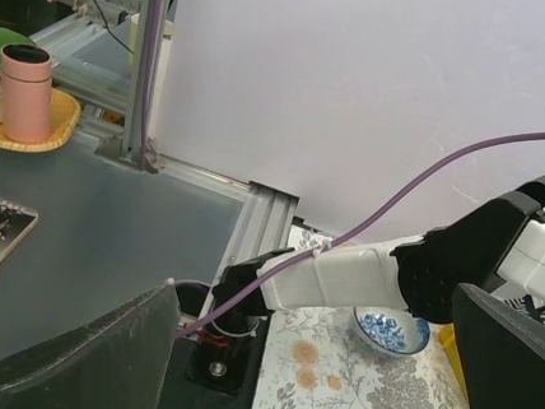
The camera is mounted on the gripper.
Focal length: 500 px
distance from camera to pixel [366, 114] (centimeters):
80.8
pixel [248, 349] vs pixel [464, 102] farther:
pixel [464, 102]
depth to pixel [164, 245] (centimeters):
75.6
